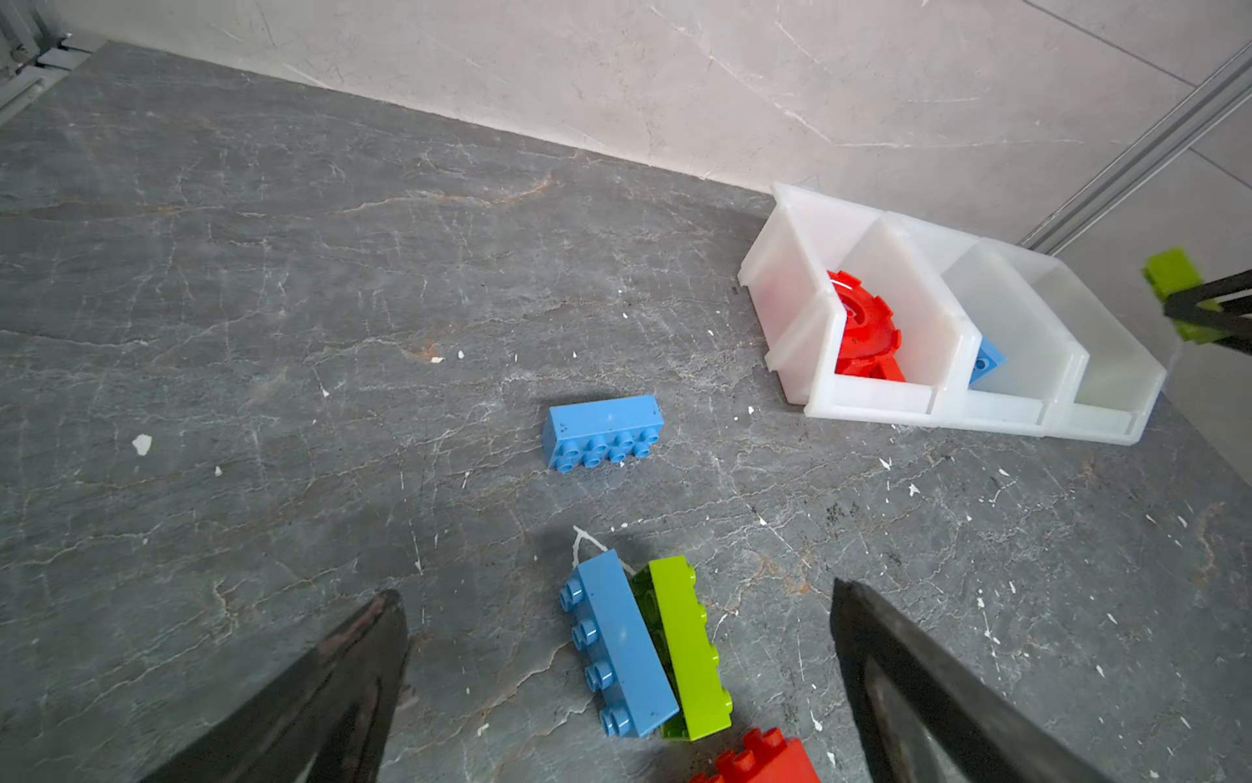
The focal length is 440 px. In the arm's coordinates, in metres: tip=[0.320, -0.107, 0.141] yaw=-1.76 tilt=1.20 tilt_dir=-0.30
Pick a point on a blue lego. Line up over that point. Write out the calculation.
Blue lego: pixel (623, 673)
Where the gripper would land: (540, 702)
Offset right in the picture ≈ 0.028 m
Offset up in the picture ≈ 0.006 m
Picture right, in the arm's axes = (cos(yaw), sin(yaw)) = (cos(-1.76), sin(-1.76)) = (-0.188, -0.982)
Picture up, in the arm's axes = (-sin(yaw), cos(yaw)) = (0.982, -0.188)
Move = offset right * picture right + offset up * picture up = 0.028 * (-0.188, -0.982) + 0.006 * (0.982, -0.188) = (0.001, -0.029) m
Goal = tip + move = (0.320, -0.107) + (0.001, -0.029) = (0.321, -0.136) m
Distance to move = sqrt(0.001^2 + (-0.029)^2) = 0.029 m
Already lined up (within 0.02 m)? 0.029 >= 0.02, so no
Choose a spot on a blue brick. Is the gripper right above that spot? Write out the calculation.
Blue brick: pixel (988, 360)
Where the gripper would land: (540, 702)
Offset right in the picture ≈ 0.323 m
Offset up in the picture ≈ 0.211 m
Picture right, in the arm's axes = (cos(yaw), sin(yaw)) = (cos(-1.76), sin(-1.76)) = (-0.188, -0.982)
Picture up, in the arm's axes = (-sin(yaw), cos(yaw)) = (0.982, -0.188)
Move = offset right * picture right + offset up * picture up = 0.323 * (-0.188, -0.982) + 0.211 * (0.982, -0.188) = (0.146, -0.357) m
Goal = tip + move = (0.320, -0.107) + (0.146, -0.357) = (0.466, -0.464) m
Distance to move = sqrt(0.146^2 + (-0.357)^2) = 0.386 m
Lined up (within 0.02 m)? 0.386 >= 0.02, so no
